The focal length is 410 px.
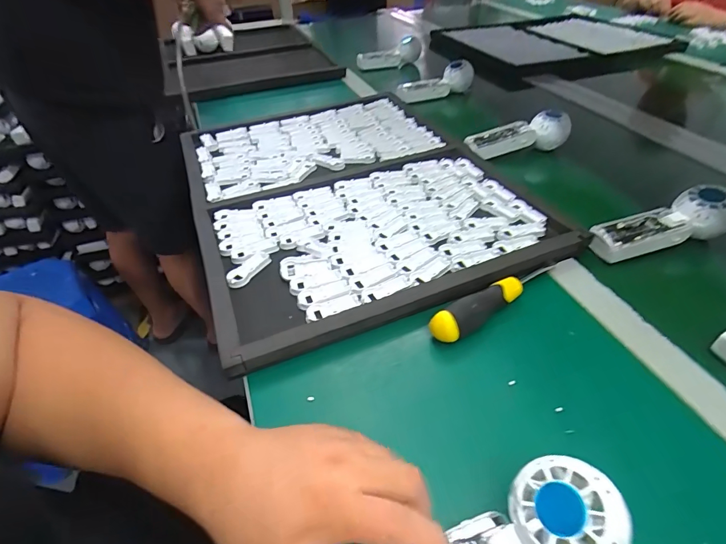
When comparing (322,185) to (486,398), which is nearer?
(486,398)

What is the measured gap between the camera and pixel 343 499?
23.2 centimetres

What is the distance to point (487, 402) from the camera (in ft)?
1.17

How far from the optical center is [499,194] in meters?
0.56

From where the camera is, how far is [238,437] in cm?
28.1

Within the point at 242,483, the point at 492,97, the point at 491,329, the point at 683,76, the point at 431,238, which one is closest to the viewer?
the point at 242,483

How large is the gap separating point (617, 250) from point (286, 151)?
0.50 metres

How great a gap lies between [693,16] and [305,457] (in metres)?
1.60

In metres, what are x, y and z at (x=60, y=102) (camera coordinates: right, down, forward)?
(-0.572, -0.320, 0.771)

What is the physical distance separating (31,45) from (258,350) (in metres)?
0.83

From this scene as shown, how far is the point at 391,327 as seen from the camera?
41.9 centimetres

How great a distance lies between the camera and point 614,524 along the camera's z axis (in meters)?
0.23

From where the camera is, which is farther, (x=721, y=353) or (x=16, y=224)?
(x=16, y=224)

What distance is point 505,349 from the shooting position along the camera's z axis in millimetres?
389

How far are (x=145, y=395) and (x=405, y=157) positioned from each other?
48.9cm

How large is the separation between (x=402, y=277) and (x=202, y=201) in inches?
12.74

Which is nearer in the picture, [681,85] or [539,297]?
[539,297]

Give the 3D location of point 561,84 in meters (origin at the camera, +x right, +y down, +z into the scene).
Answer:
(0.461, -0.436, 0.944)

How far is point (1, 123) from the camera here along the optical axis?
44.41 inches

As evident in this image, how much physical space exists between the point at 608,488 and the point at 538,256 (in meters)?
0.27

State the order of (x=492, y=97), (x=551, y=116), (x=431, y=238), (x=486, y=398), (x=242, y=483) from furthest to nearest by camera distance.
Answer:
(x=492, y=97) > (x=551, y=116) > (x=431, y=238) > (x=486, y=398) > (x=242, y=483)

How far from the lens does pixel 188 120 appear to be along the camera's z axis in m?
1.00

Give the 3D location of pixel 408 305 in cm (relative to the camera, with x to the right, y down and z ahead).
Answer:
(4.6, 3.4, 41.2)
